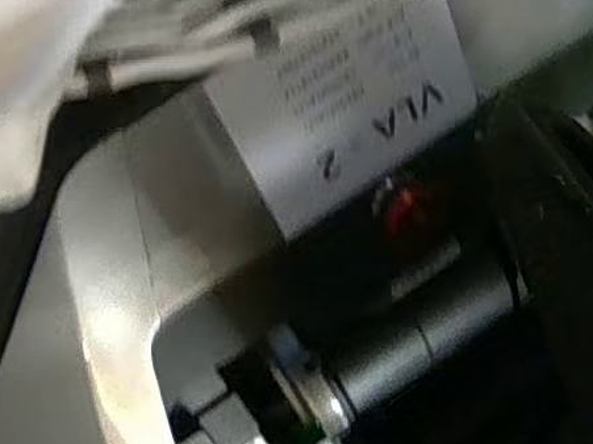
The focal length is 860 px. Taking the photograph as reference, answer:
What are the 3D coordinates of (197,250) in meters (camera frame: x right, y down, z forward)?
(-0.043, 0.012, 0.371)

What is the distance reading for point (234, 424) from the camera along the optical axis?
0.433 meters

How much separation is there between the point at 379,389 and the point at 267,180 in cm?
13.0

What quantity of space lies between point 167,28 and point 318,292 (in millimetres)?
220

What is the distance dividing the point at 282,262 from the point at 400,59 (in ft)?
0.339

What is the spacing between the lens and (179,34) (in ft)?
0.730

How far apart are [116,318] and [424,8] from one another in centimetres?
18.5

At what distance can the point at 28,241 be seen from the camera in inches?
12.44

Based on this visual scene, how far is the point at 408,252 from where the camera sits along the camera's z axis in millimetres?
433

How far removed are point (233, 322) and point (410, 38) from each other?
0.488 feet

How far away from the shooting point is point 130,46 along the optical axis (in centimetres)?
21.8

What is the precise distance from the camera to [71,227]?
12.98 inches

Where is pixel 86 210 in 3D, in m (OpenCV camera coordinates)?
(-0.082, -0.004, 0.329)

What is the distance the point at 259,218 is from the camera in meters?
0.381

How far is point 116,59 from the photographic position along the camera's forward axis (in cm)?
21.7

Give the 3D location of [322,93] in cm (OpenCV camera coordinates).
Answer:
(1.0, -5.4, 36.5)

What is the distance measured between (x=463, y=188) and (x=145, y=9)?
0.239 m

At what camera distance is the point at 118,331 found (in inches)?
14.50
